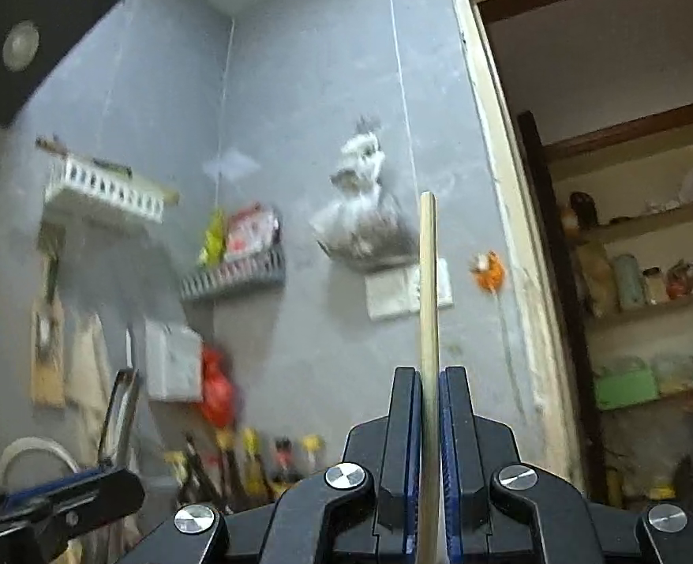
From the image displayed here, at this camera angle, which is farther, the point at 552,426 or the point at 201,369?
the point at 201,369

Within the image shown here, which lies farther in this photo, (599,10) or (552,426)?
(599,10)

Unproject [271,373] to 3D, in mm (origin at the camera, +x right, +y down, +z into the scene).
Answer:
(-171, 204, 1076)

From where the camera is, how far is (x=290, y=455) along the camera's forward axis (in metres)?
0.964

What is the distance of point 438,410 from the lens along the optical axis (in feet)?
0.372

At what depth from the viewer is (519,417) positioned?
2.526ft

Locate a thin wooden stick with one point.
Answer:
(427, 280)

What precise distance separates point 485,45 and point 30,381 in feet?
3.836

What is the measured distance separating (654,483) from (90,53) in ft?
8.011

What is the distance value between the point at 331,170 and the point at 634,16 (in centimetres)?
141.1

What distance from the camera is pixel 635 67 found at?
1.729 m

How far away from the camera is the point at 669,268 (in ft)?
5.769

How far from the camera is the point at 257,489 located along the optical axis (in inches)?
35.32

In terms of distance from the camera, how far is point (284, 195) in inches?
45.52

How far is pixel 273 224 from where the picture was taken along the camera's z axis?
111.8 centimetres

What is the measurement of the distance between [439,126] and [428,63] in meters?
0.176

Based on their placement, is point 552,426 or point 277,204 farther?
point 277,204

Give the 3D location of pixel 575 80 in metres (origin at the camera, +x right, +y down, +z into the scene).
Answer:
(1.001, -0.902, 1.863)
